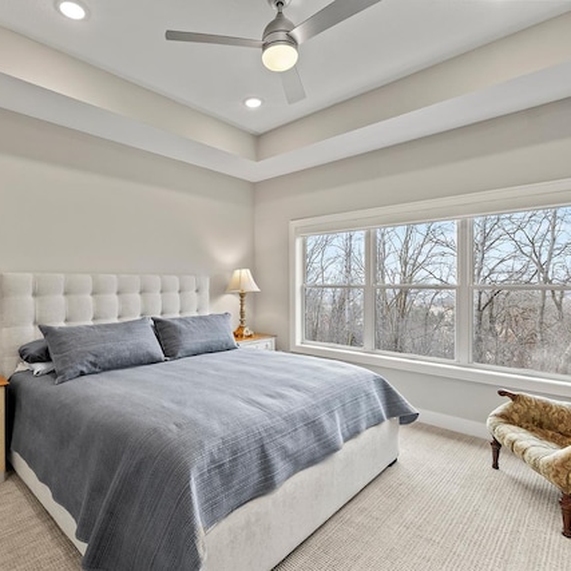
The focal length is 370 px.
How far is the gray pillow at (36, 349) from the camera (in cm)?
277.0
